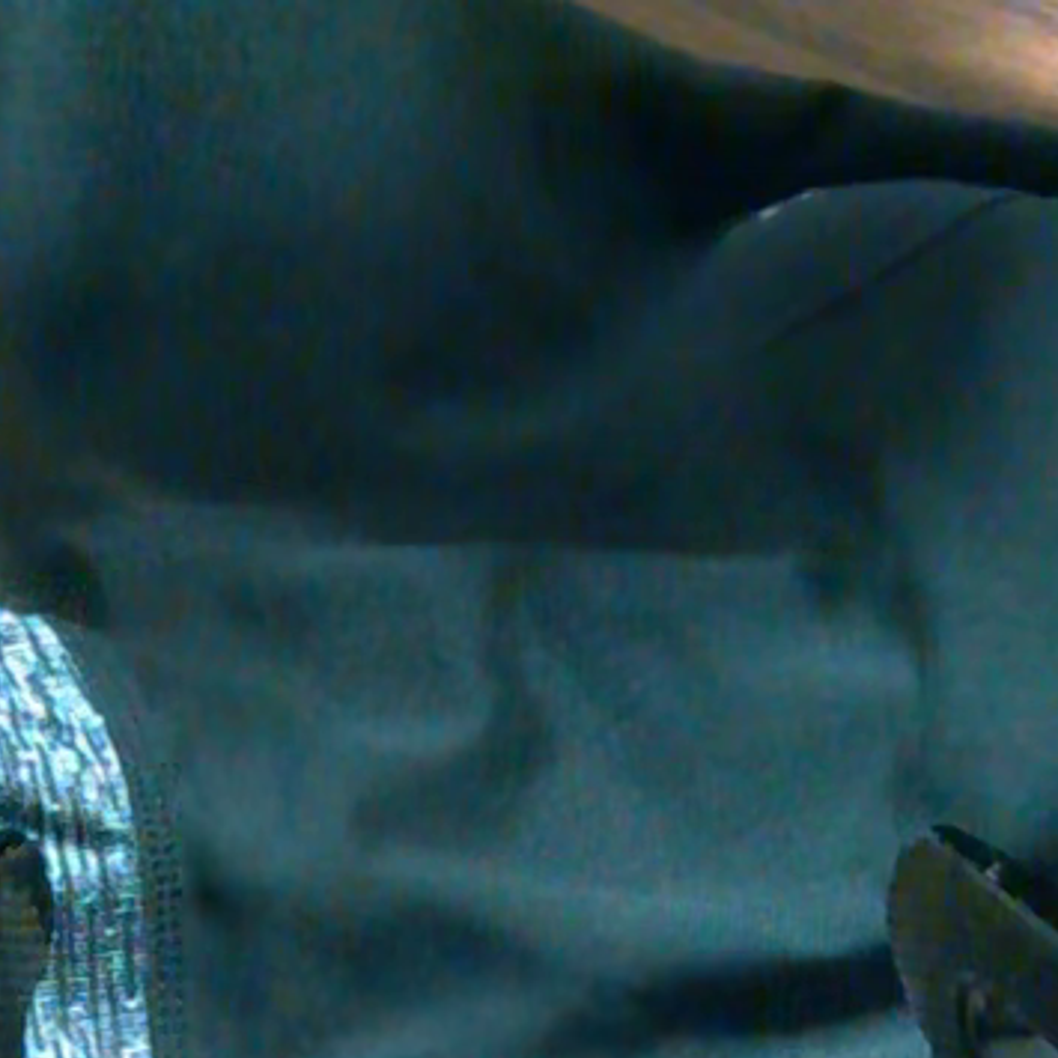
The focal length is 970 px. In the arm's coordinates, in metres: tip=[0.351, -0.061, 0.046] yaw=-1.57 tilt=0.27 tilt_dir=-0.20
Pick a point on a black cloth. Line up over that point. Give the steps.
Black cloth: at (678, 472)
Where the gripper would land: (450, 703)
Error right in the picture ≈ 0.034 m
Error up in the picture ≈ 0.034 m
Picture right, in the arm's axes = (cos(yaw), sin(yaw)) = (cos(-1.57), sin(-1.57)) = (0.001, -1.000)
Picture up, in the arm's axes = (-sin(yaw), cos(yaw)) = (1.000, 0.001)
Move = error right * picture right + error up * picture up = 0.034 * (0.001, -1.000) + 0.034 * (1.000, 0.001) = (0.034, -0.034) m
New position = tip + move = (0.351, -0.061) + (0.034, -0.034) = (0.385, -0.095) m
Distance to move = sqrt(0.034^2 + (-0.034)^2) = 0.048 m
Already lined up (within 0.02 m)? 0.048 >= 0.02, so no
